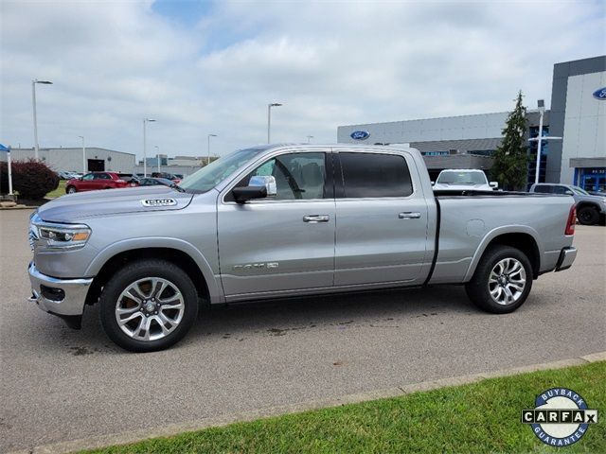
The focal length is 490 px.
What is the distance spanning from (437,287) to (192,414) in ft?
15.3

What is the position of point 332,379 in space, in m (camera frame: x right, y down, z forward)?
(0.23, 1.20, 3.82)

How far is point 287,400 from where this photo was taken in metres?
3.47

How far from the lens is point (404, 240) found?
200 inches

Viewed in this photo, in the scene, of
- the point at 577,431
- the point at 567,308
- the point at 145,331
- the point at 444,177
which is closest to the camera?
the point at 577,431

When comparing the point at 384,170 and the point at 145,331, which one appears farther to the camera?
the point at 384,170

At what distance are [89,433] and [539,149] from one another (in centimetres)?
3371

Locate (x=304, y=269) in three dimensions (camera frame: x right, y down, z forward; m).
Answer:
(0.01, 0.41, 4.70)

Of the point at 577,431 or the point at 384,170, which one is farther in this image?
the point at 384,170

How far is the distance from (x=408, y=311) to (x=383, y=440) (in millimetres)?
3092

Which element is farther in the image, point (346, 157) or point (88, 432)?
point (346, 157)

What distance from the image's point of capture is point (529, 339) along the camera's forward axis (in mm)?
4875

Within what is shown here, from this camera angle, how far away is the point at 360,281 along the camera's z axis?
5012mm

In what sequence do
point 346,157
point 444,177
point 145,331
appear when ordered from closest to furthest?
point 145,331 < point 346,157 < point 444,177

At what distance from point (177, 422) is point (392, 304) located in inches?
140

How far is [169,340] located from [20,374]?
3.84ft

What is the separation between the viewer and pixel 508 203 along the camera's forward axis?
5570 mm

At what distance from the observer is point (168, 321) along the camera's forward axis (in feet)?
14.2

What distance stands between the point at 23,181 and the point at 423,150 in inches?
1482

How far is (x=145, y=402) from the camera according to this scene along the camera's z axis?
3.42 metres

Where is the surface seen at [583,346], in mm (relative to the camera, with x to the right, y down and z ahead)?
(2706, 1154, 4680)

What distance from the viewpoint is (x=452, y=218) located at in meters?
5.29

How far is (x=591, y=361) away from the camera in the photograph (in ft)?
13.3
